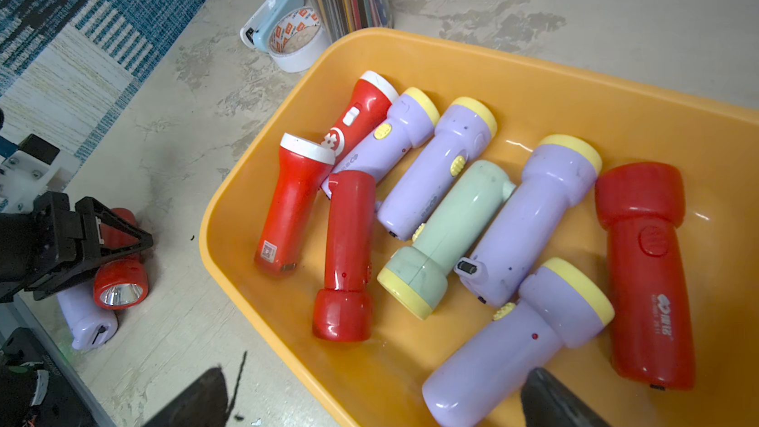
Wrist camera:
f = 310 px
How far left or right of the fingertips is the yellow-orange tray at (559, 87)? Right 12.7 centimetres.
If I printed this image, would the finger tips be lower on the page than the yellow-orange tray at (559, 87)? Yes.
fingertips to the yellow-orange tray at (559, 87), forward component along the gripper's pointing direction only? Around 16.9 centimetres.
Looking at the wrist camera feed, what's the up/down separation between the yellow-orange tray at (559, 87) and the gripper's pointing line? Up 6.7 centimetres.
